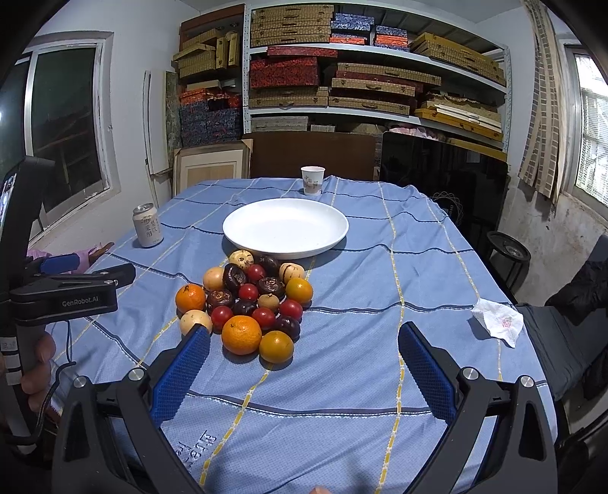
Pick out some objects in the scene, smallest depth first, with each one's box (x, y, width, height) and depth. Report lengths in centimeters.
beige round fruit: [259, 331, 35, 33], 23.4 cm
beige round fruit: [179, 310, 34, 26], 25.7 cm
red cherry tomato: [211, 306, 22, 25], 27.4 cm
red cherry tomato: [251, 307, 25, 22], 27.7 cm
red cherry tomato: [279, 299, 24, 22], 29.1 cm
beige round fruit: [258, 294, 22, 19], 30.2 cm
brown shiitake mushroom: [207, 290, 28, 23], 30.5 cm
yellow-orange tomato: [285, 278, 28, 26], 31.1 cm
red cherry tomato: [238, 283, 21, 18], 31.5 cm
brown shiitake mushroom: [257, 277, 28, 23], 32.9 cm
brown shiitake mushroom: [223, 263, 24, 34], 33.0 cm
beige round fruit: [203, 266, 21, 25], 33.4 cm
beige round fruit: [279, 263, 27, 22], 33.9 cm
red cherry tomato: [246, 264, 20, 19], 35.3 cm
beige round fruit: [229, 250, 25, 21], 36.8 cm
white beverage can: [133, 203, 31, 44], 42.0 cm
white plate: [223, 198, 125, 62], 50.3 cm
white paper cup: [301, 166, 24, 29], 66.6 cm

